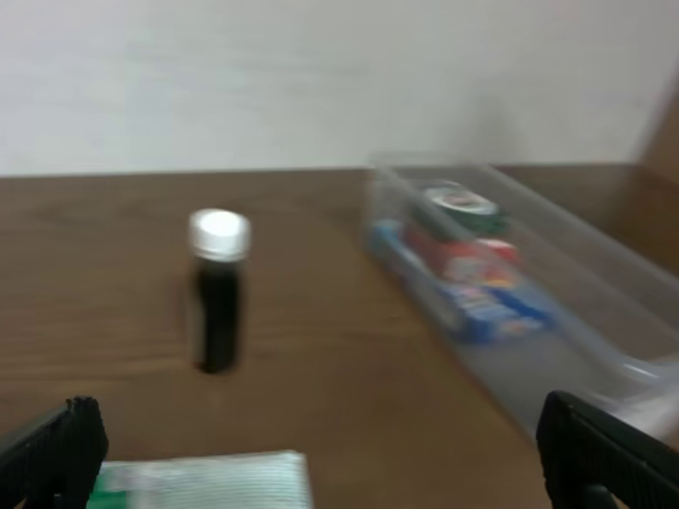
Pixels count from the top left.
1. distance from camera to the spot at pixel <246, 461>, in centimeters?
24cm
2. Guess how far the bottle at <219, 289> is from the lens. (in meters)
0.29m
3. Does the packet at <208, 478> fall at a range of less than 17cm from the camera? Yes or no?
No
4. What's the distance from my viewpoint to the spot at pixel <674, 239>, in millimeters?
684mm
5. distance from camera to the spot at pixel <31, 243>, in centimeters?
41cm
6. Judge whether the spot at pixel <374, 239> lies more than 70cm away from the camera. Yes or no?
No
